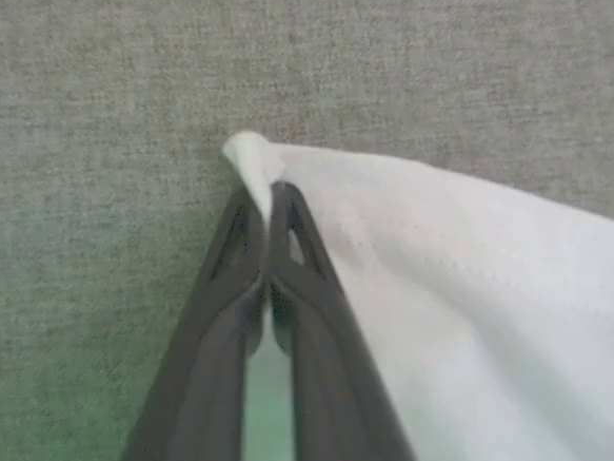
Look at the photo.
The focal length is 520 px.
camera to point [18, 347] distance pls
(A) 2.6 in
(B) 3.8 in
(B)
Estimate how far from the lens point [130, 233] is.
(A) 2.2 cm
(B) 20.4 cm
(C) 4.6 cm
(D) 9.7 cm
(D)
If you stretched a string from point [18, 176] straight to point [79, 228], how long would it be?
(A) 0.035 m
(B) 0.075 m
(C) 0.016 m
(C)
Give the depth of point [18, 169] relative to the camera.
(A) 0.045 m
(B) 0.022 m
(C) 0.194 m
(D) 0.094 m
(D)
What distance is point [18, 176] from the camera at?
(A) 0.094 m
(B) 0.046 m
(A)
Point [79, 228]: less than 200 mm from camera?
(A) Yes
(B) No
(A)
